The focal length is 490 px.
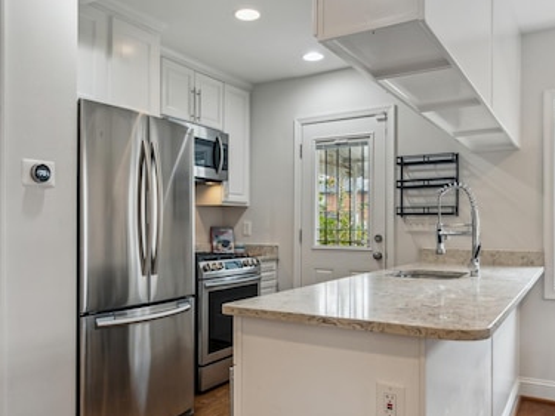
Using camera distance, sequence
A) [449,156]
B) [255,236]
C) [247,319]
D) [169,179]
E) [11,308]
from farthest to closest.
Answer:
[255,236] → [449,156] → [169,179] → [11,308] → [247,319]

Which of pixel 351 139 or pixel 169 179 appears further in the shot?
pixel 351 139

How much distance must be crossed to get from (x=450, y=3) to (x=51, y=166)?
173 cm

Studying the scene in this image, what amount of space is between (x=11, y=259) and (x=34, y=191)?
1.04 feet

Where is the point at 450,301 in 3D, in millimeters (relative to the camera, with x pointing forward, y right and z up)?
(1719, 606, -331)

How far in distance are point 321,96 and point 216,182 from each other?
1176mm

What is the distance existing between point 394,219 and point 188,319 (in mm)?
1833

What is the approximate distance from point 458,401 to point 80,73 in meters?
2.45

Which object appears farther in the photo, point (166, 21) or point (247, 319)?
point (166, 21)

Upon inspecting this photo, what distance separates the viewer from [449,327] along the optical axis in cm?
123

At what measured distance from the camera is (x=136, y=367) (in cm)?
253

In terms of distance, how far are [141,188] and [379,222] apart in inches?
80.8

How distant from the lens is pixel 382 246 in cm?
392

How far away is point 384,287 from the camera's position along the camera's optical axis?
211 centimetres

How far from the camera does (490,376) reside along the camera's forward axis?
7.40 feet

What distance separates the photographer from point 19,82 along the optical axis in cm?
208

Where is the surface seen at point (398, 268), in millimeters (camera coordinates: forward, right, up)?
(3126, 771, -393)

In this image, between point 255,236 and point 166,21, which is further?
point 255,236

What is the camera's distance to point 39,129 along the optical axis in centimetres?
214

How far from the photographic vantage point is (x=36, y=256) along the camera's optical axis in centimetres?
209

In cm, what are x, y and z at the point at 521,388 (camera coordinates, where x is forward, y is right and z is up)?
(344, 173, -128)

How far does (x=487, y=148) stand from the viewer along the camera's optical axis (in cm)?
354

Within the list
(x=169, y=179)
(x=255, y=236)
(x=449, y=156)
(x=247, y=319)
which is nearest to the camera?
(x=247, y=319)
